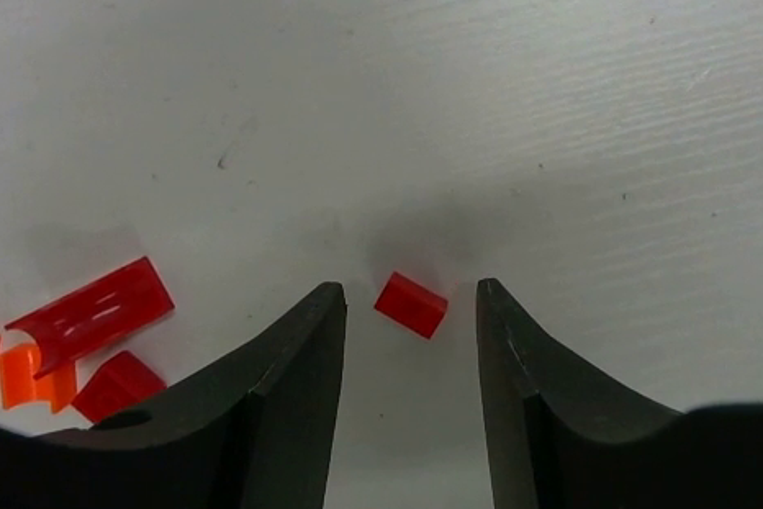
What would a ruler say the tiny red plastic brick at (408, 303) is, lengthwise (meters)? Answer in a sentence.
Taking its longest dimension, the tiny red plastic brick at (408, 303) measures about 0.016 m.
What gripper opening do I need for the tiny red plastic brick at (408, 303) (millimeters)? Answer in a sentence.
The physical width of the tiny red plastic brick at (408, 303) comes out to 10 mm.
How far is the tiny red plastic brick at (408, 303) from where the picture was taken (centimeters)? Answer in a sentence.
The tiny red plastic brick at (408, 303) lies at roughly 15.6 cm from the camera.
